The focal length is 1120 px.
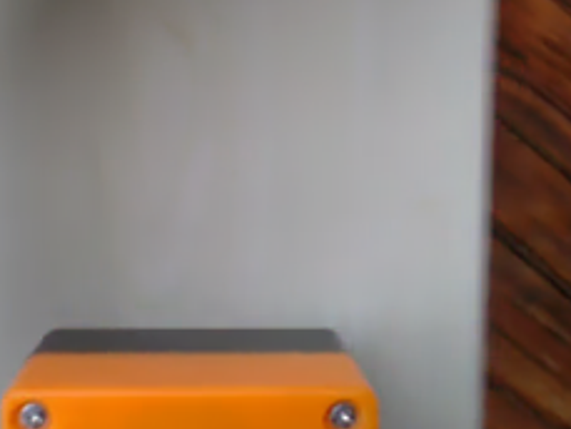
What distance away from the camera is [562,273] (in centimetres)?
57.9

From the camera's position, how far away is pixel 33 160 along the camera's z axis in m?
0.32

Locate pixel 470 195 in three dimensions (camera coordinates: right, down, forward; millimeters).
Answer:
(51, -5, 318)

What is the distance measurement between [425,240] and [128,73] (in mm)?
96

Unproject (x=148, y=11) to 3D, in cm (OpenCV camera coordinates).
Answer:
(-3.8, -5.7, 31.2)

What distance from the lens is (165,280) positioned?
321 millimetres

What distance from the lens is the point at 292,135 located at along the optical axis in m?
0.32

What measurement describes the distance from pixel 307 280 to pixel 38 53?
0.10 metres

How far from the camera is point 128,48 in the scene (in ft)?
1.03

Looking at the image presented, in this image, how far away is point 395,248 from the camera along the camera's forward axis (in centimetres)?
32.0

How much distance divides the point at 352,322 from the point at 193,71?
0.277 feet

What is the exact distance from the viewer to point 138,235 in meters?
0.32

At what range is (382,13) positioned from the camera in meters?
0.31

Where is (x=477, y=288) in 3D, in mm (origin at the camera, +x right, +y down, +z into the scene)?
(54, 20, 321)

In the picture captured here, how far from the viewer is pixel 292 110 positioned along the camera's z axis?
31.5cm
